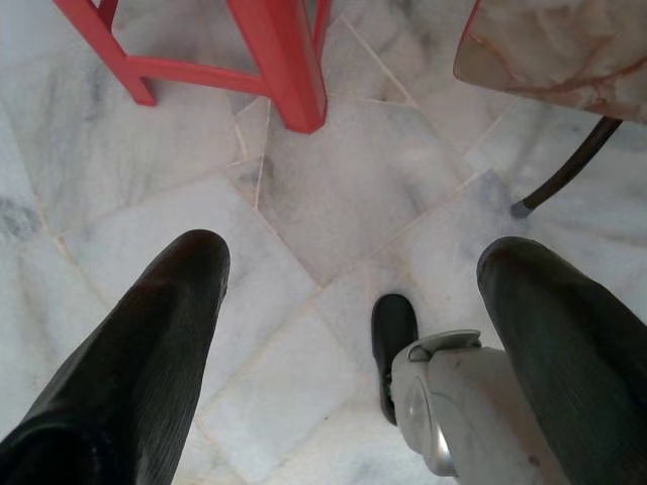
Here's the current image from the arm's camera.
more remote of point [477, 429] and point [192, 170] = point [192, 170]
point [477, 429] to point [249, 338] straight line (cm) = 49
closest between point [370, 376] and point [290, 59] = point [290, 59]
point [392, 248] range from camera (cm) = 64
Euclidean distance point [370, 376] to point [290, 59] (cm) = 46
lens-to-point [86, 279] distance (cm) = 66
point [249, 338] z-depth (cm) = 64
